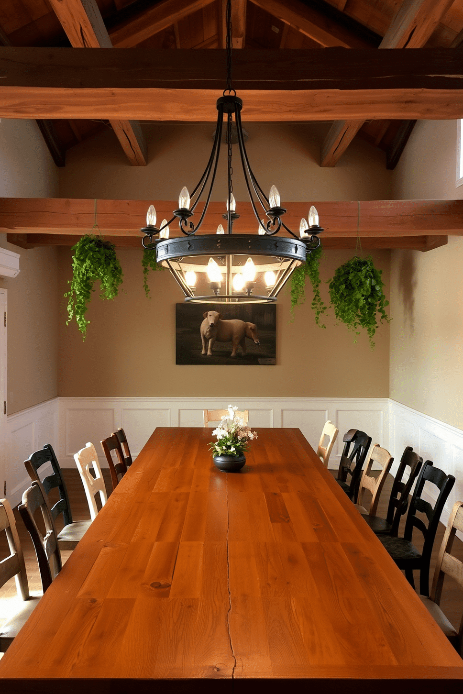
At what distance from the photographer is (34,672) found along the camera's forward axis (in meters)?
1.34

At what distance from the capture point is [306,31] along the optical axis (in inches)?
183

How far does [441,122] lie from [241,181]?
2360 millimetres

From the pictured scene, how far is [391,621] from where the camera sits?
1593 millimetres

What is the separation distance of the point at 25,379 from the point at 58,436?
1325 millimetres

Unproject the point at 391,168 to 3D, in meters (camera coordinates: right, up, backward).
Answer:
(1.89, 2.11, -6.30)

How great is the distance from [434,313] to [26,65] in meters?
4.07

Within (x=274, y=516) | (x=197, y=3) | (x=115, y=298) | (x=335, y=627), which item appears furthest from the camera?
(x=115, y=298)

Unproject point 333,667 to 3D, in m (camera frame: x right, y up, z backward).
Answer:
(0.26, -0.82, -1.37)

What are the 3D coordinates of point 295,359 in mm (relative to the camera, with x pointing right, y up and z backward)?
(794, -154, -6553)

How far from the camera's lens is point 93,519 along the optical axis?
2.47 m

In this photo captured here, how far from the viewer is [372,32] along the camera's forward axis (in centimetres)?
454

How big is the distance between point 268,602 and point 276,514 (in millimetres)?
825

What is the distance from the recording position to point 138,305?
21.5 feet

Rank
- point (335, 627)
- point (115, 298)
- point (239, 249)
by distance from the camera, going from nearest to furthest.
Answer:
1. point (335, 627)
2. point (239, 249)
3. point (115, 298)

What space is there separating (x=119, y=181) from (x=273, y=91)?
13.5 feet

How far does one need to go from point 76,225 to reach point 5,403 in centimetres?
178

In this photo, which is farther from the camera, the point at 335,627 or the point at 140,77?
the point at 140,77

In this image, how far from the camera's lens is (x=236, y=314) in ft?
21.5

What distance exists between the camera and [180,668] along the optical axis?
4.44ft

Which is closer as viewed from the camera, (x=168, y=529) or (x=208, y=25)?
(x=168, y=529)

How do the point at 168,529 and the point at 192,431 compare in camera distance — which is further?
the point at 192,431

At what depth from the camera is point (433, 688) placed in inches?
52.4
